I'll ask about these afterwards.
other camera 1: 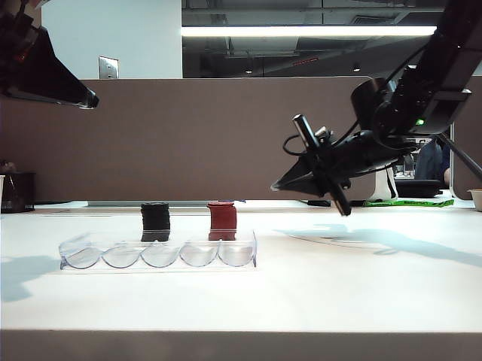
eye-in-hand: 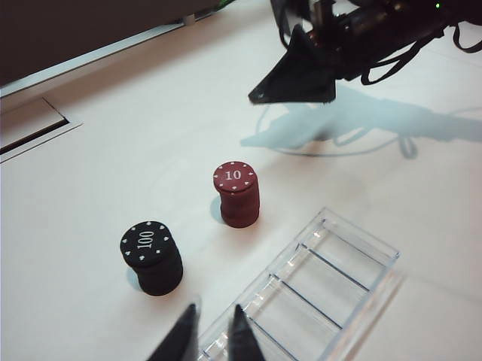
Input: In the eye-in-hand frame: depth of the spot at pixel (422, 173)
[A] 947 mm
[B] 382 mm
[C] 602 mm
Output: [B]
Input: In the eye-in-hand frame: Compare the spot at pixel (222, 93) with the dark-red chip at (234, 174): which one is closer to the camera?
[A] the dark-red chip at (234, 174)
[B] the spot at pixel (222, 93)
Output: [A]
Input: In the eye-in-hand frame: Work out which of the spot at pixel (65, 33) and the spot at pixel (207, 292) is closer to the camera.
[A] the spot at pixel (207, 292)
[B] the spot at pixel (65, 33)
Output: [A]
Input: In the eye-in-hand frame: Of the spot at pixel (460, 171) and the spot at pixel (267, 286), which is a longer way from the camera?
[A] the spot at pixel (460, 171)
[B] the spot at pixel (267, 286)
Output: [A]
